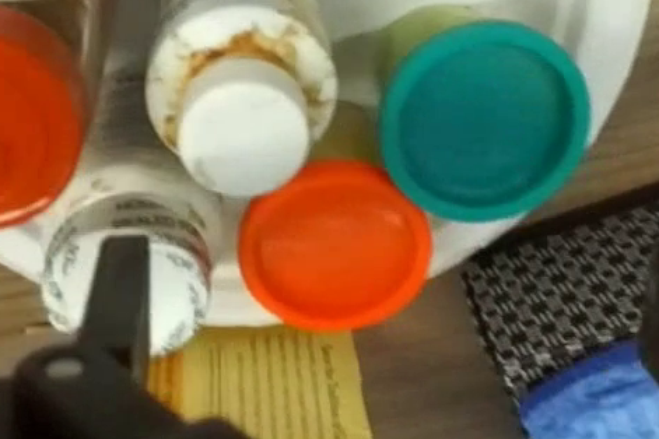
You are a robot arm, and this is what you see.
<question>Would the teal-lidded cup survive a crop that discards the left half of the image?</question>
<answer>Yes</answer>
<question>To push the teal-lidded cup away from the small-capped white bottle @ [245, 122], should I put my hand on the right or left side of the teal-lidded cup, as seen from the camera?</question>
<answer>Left</answer>
